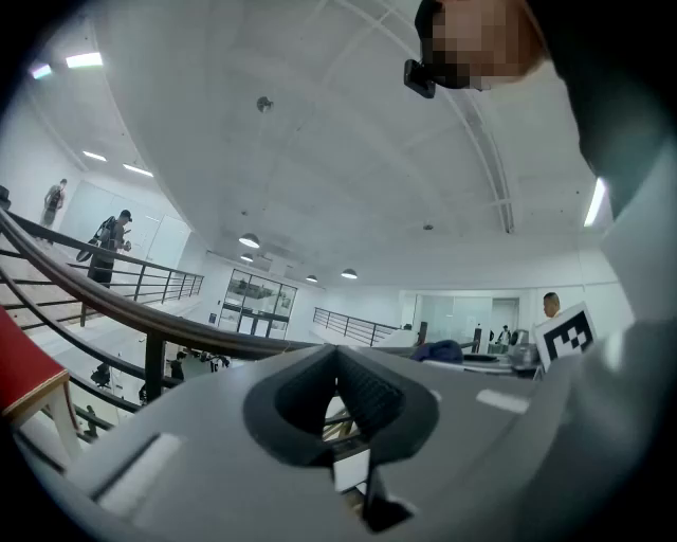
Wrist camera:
the spot at x=462, y=277 distance from viewpoint (m): 3.6
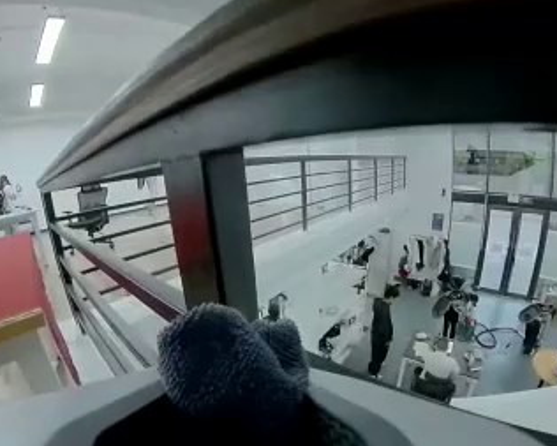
the spot at x=427, y=171 distance from viewpoint (m): 6.3
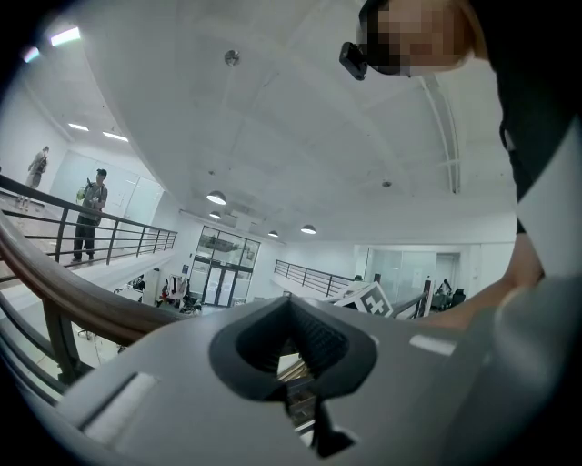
the spot at x=414, y=261 distance from viewpoint (m): 4.0
